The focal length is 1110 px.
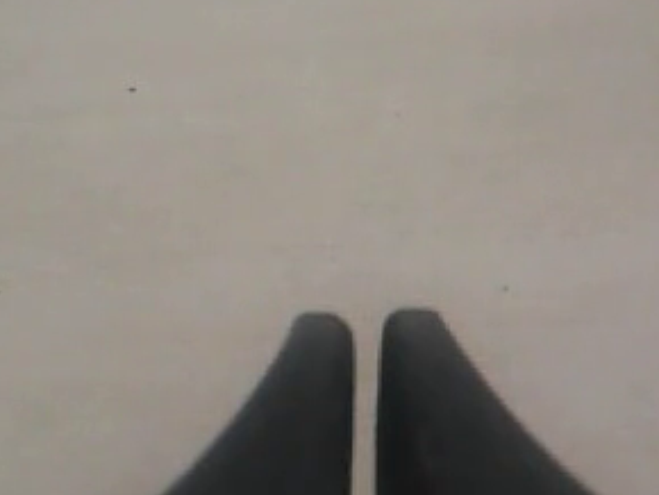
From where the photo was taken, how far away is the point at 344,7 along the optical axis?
52.1cm

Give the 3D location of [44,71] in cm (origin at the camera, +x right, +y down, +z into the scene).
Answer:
(-12.0, -7.5, 47.4)

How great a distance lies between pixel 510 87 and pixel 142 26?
0.170m

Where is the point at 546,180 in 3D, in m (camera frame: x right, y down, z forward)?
(0.081, -0.025, 0.416)

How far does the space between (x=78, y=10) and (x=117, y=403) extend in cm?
24.5

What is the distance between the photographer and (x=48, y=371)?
1.126 feet

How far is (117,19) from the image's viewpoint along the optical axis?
511 millimetres

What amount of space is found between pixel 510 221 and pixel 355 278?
6.3 centimetres

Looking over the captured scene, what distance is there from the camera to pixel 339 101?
0.459 metres

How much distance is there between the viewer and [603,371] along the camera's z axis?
34.1 centimetres

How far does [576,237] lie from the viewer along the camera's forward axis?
39.0 centimetres

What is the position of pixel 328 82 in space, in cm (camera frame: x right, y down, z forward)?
(-0.1, -7.0, 47.0)

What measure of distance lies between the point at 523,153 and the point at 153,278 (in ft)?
0.499

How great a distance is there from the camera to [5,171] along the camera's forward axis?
420mm

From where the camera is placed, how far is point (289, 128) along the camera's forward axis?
442 mm

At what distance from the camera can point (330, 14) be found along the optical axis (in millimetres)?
517

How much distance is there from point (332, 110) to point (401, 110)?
0.028m

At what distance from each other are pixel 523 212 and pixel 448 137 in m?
0.053
